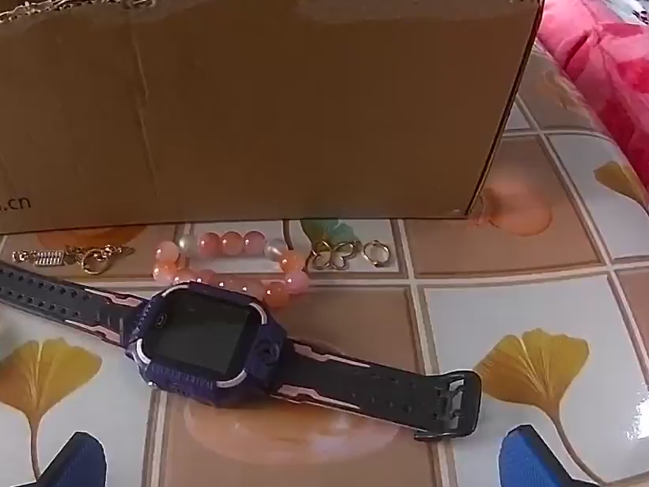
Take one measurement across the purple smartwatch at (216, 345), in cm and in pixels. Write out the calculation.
Actual size ≈ 4.2 cm
Edge pixels: (199, 401), (233, 291)
Size in the image = sqrt((233 - 199)^2 + (401 - 291)^2) = 115 px
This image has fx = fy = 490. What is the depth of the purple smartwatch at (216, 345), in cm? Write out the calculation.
Depth = focal length * actual size / size in the image = 490 * 4.2 / 115 = 17.9 cm
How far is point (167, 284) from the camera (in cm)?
19.6
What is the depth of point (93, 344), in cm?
17.9
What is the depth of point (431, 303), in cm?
19.2
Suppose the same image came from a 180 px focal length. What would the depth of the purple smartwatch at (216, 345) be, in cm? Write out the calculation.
Depth = focal length * actual size / size in the image = 180 * 4.2 / 115 = 6.6 cm
